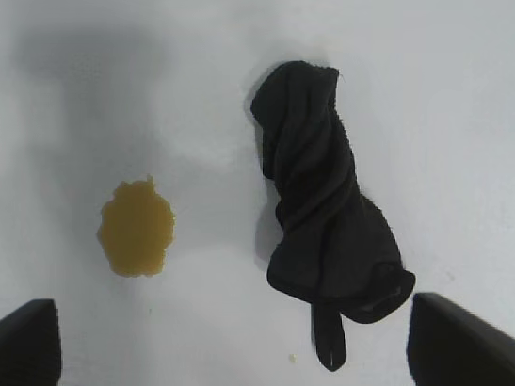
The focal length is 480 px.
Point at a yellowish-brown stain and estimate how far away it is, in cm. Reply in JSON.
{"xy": [136, 228], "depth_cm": 29.2}
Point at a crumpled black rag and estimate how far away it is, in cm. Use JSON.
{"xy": [320, 218], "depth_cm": 23.5}
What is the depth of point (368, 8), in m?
0.254
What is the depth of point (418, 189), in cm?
25.3
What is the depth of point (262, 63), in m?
0.268
